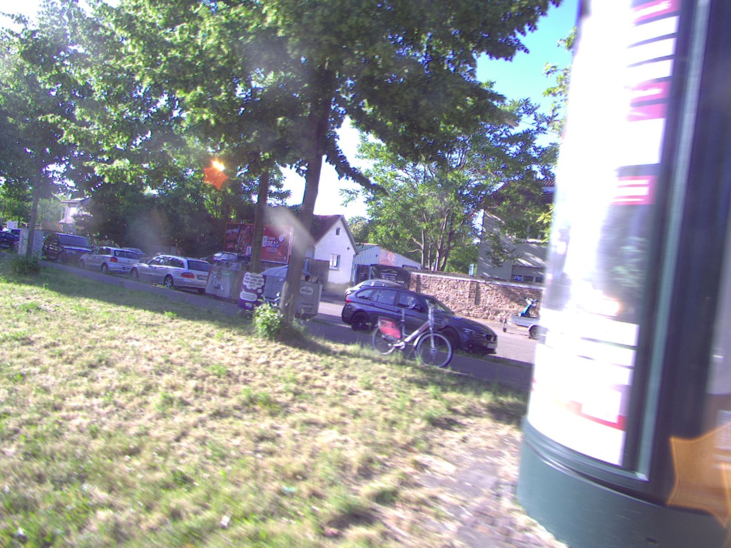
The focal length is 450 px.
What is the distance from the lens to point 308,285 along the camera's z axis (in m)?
14.4

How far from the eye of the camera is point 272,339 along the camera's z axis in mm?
7754

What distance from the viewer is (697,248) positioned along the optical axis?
2.31m

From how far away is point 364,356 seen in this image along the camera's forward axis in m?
7.78

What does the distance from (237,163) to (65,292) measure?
6778 mm

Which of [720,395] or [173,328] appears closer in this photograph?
[720,395]

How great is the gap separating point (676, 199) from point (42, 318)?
353 inches

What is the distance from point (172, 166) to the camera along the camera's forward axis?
9.95m

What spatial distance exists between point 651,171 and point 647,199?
15 cm

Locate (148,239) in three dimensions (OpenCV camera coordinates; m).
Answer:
(-21.51, -3.31, 46.23)

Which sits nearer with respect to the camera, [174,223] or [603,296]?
[603,296]

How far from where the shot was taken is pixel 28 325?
7000 mm

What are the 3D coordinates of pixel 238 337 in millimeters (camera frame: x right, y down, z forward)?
(-2228, 1089, 8072)

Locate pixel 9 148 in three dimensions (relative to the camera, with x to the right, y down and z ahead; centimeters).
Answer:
(-1390, -472, 1866)

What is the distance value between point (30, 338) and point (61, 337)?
35 cm

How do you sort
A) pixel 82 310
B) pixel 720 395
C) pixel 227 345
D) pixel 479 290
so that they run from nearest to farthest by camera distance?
pixel 720 395
pixel 227 345
pixel 82 310
pixel 479 290

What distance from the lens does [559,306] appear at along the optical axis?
296cm

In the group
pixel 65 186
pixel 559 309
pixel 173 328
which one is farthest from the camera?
pixel 65 186

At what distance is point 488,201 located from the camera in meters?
22.3

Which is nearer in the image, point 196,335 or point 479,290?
point 196,335

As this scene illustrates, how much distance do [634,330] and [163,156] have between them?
7979 millimetres

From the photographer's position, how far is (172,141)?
8083mm

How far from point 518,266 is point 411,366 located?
74.8ft
